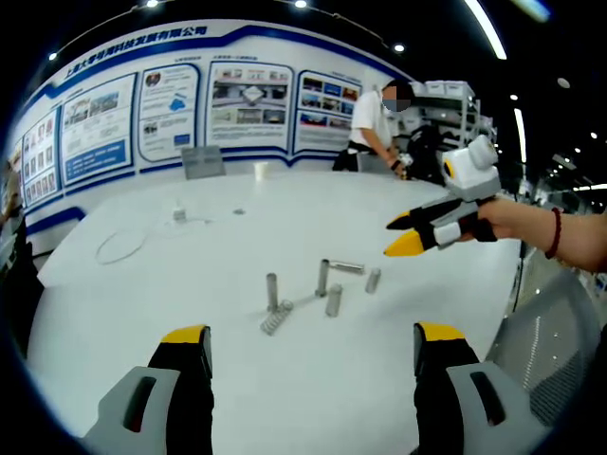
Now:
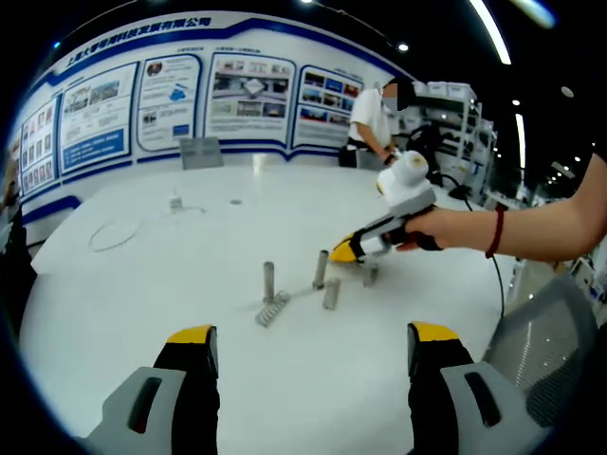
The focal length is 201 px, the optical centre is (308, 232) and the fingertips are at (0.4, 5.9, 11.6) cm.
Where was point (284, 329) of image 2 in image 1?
[288, 336]
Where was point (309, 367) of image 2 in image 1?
[313, 372]
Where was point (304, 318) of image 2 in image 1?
[308, 325]
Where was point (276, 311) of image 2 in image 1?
[279, 320]
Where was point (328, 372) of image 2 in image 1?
[331, 377]
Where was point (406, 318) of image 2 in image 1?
[411, 321]
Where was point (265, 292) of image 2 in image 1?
[268, 301]
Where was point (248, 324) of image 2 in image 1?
[252, 332]
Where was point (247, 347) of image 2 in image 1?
[251, 354]
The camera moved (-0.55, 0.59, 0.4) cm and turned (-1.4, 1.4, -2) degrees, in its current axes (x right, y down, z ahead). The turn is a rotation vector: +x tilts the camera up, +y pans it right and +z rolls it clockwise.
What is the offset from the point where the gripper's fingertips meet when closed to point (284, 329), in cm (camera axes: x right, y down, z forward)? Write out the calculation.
In image 1: (288, 336)
Lens distortion: small
With the camera's turn undone = (288, 336) rotated by (1.4, -1.4, 2) degrees = (280, 329)
Disparity in x = 280 - 284 = -4 px, too small to triangulate
Depth ~ 20.5 cm
Right of the camera ~ -2.8 cm
Down from the camera ~ 10.9 cm
From the fingertips = (right, down, depth) - fingertips = (-2.8, 10.9, 20.5) - (0.4, 5.9, 11.6) = (-3.2, 5.0, 8.9) cm
Would closing now pinch that exact spot? no
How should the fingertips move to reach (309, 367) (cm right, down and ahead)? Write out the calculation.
In image 1: (313, 372)
Lens distortion: too large to triangulate
Depth ~ 16.6 cm
Right of the camera ~ 0.1 cm
Down from the camera ~ 13.3 cm
From the fingertips = (right, down, depth) - fingertips = (0.1, 13.3, 16.6) - (0.4, 5.9, 11.6) = (-0.3, 7.4, 5.0) cm
Would closing now pinch that exact spot? no
